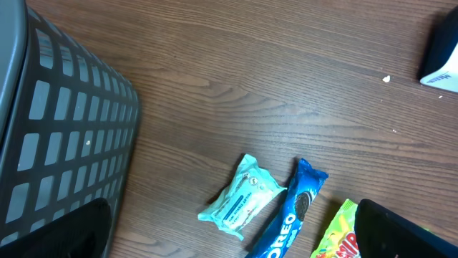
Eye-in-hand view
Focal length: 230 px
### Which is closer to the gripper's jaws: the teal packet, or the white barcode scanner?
The teal packet.

